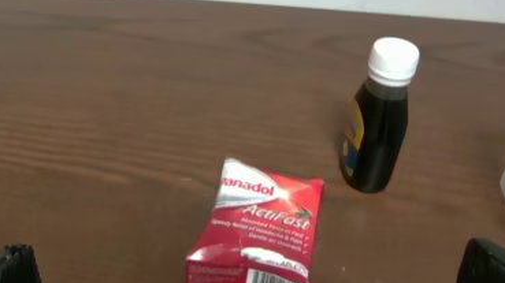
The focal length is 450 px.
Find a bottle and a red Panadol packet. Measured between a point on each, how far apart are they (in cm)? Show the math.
Bottle: at (374, 136), depth ~ 29.6 cm
Red Panadol packet: at (249, 259), depth ~ 24.1 cm
Offset in the image plane ~ 10.5 cm
Depth offset = 29.6 - 24.1 = 5.5 cm
Straight-line distance = sqrt(offset in the image plane**2 + depth offset**2) = sqrt(10.5**2 + 5.5**2) = 11.9 cm
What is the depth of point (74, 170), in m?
0.339
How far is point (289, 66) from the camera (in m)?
0.473
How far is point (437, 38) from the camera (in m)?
0.533
